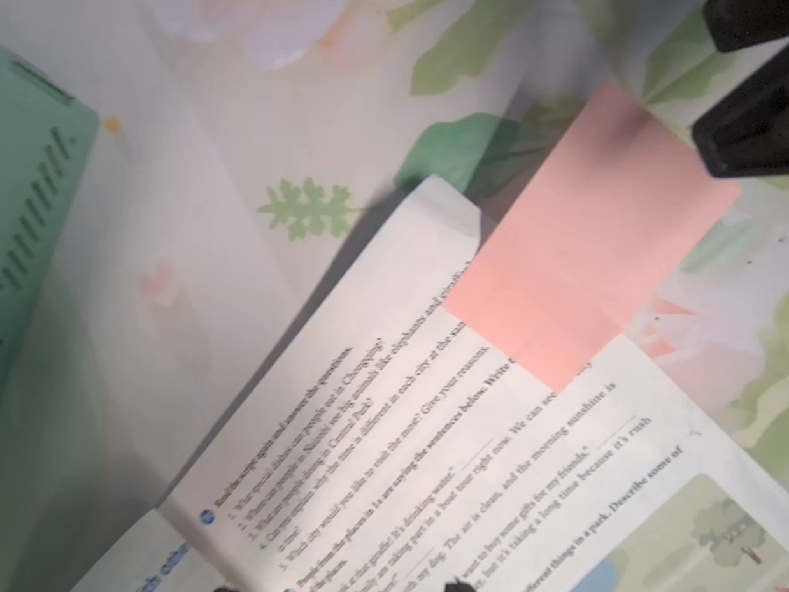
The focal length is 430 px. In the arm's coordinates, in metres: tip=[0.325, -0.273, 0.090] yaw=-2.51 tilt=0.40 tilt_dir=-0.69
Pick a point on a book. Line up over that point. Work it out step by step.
Book: pixel (400, 469)
Going straight down, the gripper lands at: (367, 456)
Offset right in the image ≈ 0.013 m
Offset up in the image ≈ -0.004 m
Image right, in the arm's axes = (cos(yaw), sin(yaw)) = (cos(-2.51), sin(-2.51)) = (-0.807, -0.590)
Image up, in the arm's axes = (-sin(yaw), cos(yaw)) = (0.590, -0.807)
Move = offset right · image right + offset up · image up = 0.013 · (-0.807, -0.590) + (-0.004) · (0.590, -0.807) = (-0.013, -0.004) m
New position = tip + move = (0.325, -0.273) + (-0.013, -0.004) = (0.312, -0.277) m
Distance to move = √((-0.013)² + (-0.004)²) = 0.014 m
Lined up to begin with (within 0.02 m)? 0.014 < 0.02, so yes
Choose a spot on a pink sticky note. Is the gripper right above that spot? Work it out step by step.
Pink sticky note: pixel (604, 273)
Going straight down, the gripper lands at: (367, 456)
Offset right in the image ≈ 0.082 m
Offset up in the image ≈ 0.065 m
Image right, in the arm's axes = (cos(yaw), sin(yaw)) = (cos(-2.51), sin(-2.51)) = (-0.807, -0.590)
Image up, in the arm's axes = (-sin(yaw), cos(yaw)) = (0.590, -0.807)
Move = offset right · image right + offset up · image up = 0.082 · (-0.807, -0.590) + 0.065 · (0.590, -0.807) = (-0.028, -0.101) m
New position = tip + move = (0.325, -0.273) + (-0.028, -0.101) = (0.297, -0.374) m
Distance to move = √((-0.028)² + (-0.101)²) = 0.105 m
Lined up (within 0.02 m)? 0.105 ≥ 0.02, so no
